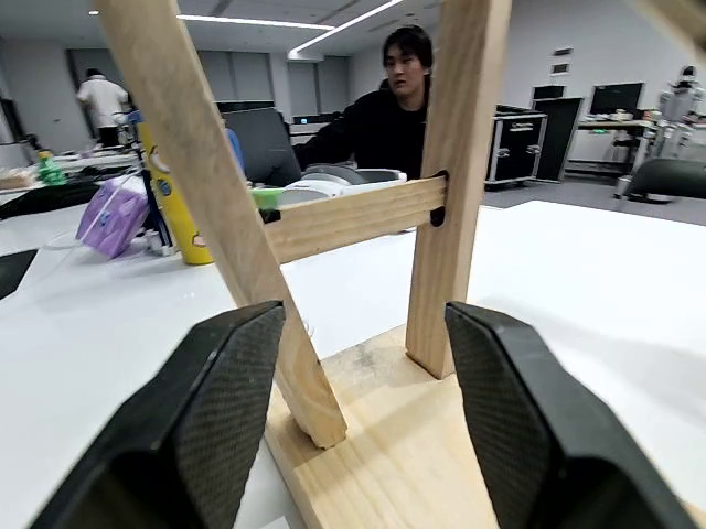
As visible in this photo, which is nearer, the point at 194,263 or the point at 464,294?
the point at 464,294

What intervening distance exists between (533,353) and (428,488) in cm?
11.9

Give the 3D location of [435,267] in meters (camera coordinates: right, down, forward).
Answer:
(0.047, -0.013, 0.209)

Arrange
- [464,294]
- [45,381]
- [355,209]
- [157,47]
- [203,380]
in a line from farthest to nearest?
[45,381] > [464,294] > [355,209] > [157,47] > [203,380]

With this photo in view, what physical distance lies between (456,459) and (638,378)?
0.165 meters

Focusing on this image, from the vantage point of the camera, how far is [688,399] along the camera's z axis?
0.216 meters

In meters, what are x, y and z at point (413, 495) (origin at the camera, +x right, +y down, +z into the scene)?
(0.024, 0.093, 0.151)

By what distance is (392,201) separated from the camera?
176mm

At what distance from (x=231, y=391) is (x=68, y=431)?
24.4 centimetres

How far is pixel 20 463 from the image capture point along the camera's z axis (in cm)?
20.3

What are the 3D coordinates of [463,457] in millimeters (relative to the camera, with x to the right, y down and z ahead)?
(51, 84, 166)

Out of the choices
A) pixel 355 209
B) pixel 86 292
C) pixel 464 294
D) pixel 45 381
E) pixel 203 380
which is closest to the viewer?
pixel 203 380

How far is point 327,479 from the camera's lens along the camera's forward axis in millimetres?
159

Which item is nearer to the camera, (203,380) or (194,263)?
(203,380)

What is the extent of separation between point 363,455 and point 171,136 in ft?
0.524

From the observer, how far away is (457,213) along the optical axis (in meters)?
0.193

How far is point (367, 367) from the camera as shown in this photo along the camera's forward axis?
0.755ft

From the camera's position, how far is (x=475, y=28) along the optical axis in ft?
0.558

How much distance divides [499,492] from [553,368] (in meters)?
0.028

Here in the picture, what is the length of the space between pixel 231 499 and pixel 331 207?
12.1cm

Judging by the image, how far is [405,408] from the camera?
197mm

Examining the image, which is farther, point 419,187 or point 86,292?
point 86,292

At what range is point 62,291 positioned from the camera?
445 millimetres
